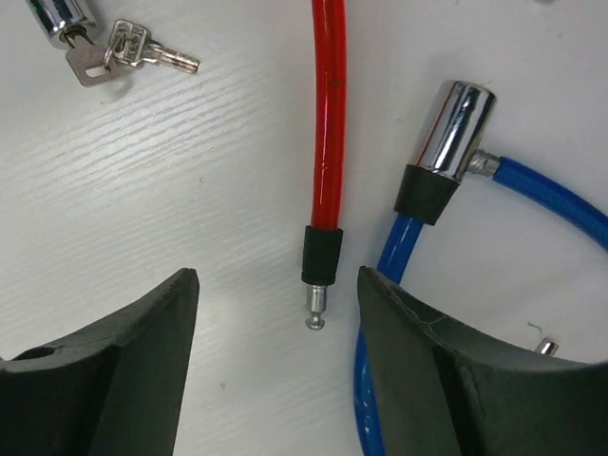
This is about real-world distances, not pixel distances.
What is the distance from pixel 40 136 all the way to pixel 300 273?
0.449 ft

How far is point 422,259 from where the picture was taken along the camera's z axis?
20.2 cm

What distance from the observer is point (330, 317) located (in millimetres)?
203

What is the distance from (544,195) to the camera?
19.1 cm

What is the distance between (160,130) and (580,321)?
0.23 metres

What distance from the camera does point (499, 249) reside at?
0.671 ft

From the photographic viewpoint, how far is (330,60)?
17.3cm

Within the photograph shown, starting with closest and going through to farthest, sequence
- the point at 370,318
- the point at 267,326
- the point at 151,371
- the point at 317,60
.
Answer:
the point at 151,371 < the point at 370,318 < the point at 317,60 < the point at 267,326

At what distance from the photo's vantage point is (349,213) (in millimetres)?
197

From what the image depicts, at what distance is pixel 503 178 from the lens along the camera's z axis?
18.7 cm

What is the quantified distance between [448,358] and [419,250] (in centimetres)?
13.4

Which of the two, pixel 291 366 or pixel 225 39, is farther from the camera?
pixel 291 366

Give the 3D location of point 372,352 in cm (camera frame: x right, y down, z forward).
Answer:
(2.1, 3.9, 12.9)

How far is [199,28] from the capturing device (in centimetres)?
18.2

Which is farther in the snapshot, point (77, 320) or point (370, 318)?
point (77, 320)

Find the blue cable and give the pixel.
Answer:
(584,228)

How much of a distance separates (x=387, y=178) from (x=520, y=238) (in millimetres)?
72

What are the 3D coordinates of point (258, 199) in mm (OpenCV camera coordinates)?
(-21, -14, 193)
